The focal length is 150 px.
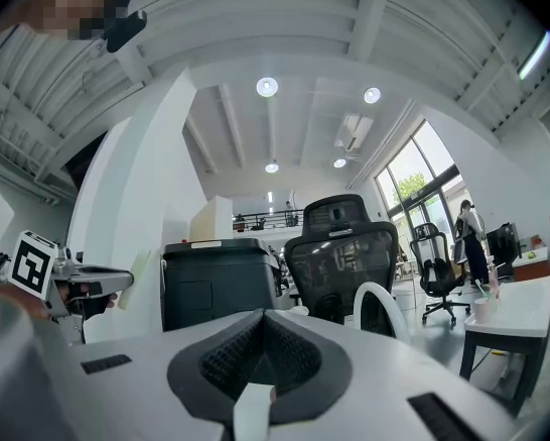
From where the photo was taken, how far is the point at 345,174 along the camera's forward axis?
6946 mm

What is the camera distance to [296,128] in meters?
5.426

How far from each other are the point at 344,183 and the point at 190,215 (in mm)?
6601

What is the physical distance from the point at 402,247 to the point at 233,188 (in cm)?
718.9

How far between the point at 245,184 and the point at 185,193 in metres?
4.426

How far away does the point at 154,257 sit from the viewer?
1.665ft

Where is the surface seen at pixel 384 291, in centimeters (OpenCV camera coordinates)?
(15.3, 9.3, 17.4)

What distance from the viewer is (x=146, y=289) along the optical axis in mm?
425

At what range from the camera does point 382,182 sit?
566.1cm

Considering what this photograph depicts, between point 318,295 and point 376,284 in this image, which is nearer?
point 376,284

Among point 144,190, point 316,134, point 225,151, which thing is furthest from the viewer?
point 225,151

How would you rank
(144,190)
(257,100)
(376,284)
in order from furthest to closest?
(257,100) > (144,190) > (376,284)

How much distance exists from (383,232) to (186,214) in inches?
111.90

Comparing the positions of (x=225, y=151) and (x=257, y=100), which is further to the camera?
(x=225, y=151)

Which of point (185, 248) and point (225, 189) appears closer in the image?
point (185, 248)

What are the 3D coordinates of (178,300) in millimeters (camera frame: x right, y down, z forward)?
(-432, 355, 554)

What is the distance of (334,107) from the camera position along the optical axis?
4.484 m

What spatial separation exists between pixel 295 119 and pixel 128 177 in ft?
19.563

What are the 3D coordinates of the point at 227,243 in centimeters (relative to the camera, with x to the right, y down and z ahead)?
(-19.5, 9.3, 59.5)

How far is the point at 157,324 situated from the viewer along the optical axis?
1.393ft

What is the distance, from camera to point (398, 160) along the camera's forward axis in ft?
15.512

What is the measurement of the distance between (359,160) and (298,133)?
2671 millimetres

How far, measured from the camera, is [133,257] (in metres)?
0.395
